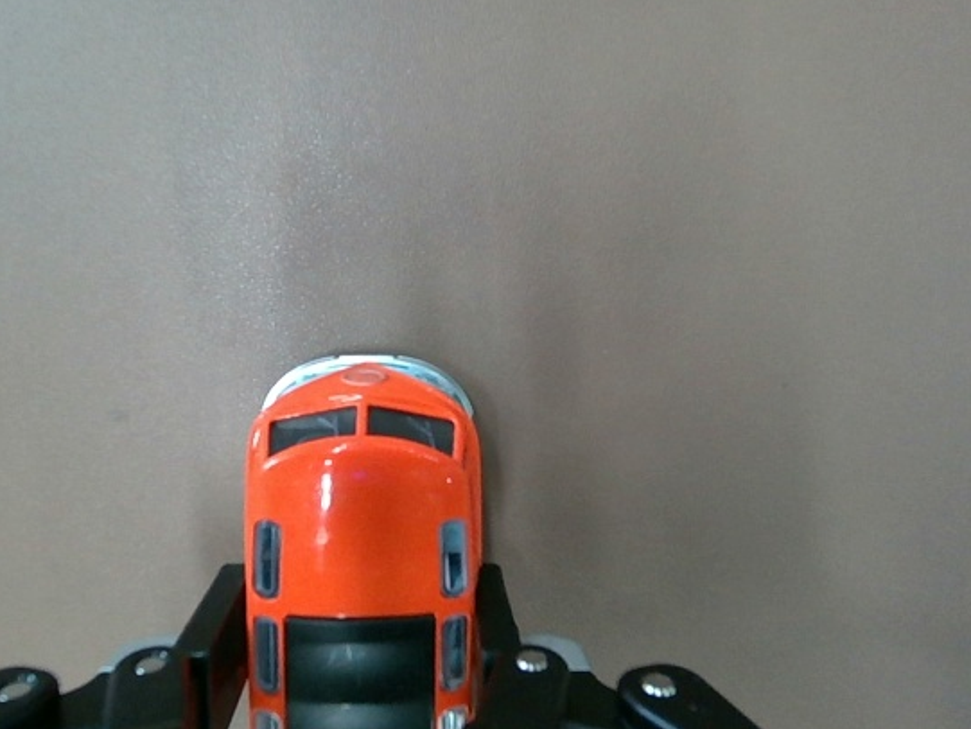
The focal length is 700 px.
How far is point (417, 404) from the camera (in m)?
0.142
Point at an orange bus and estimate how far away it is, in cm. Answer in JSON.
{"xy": [363, 471], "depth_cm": 13.0}
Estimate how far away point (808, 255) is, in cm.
17.0
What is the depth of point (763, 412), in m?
0.172
